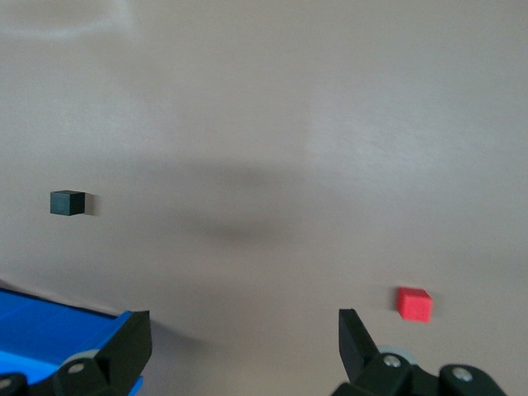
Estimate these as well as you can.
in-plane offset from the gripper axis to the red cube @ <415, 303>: right by 21.7 centimeters, down by 11.3 centimeters
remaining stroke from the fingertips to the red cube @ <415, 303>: 25.6 centimeters
